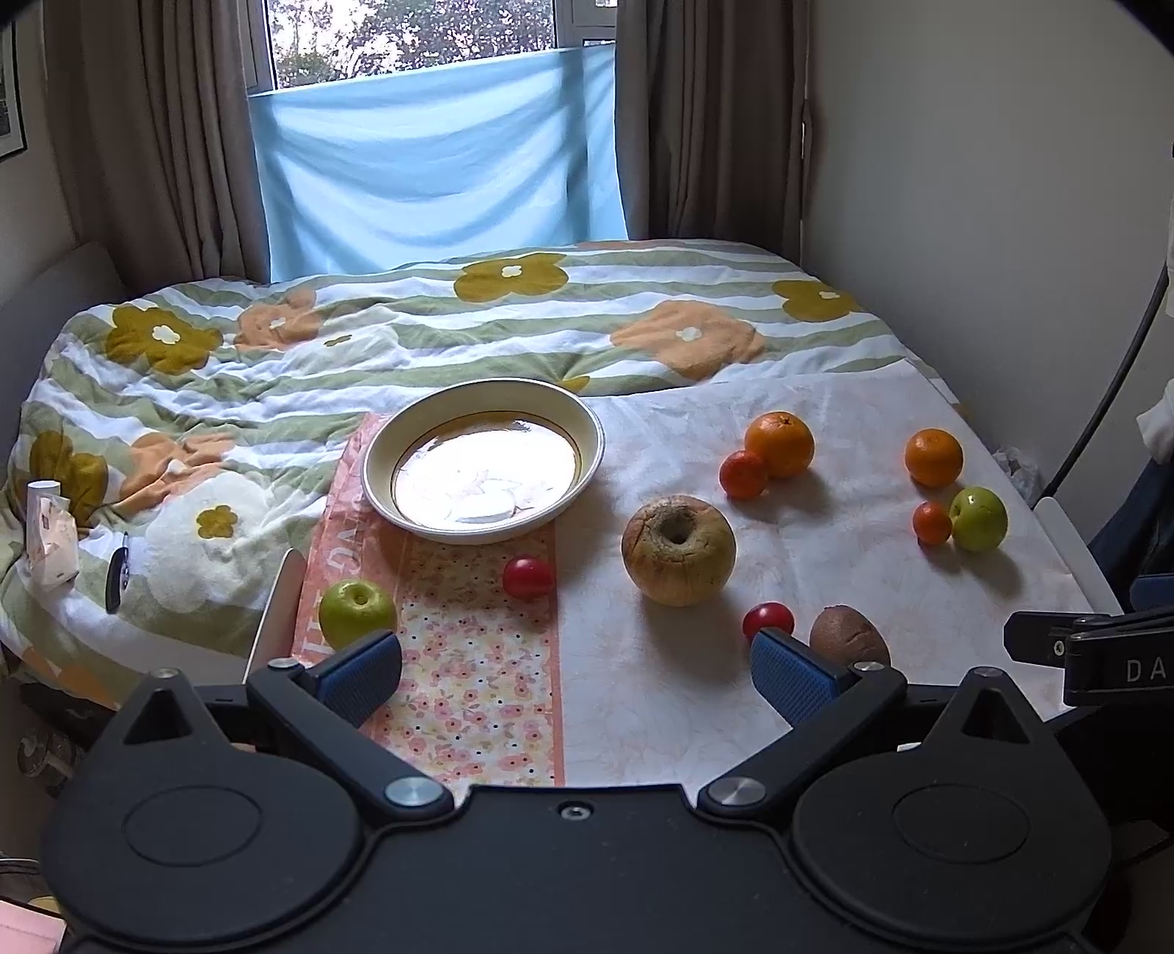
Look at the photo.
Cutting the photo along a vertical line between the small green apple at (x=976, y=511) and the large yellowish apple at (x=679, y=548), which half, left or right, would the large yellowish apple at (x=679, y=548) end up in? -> left
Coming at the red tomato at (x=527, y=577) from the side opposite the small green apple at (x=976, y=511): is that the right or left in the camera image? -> left
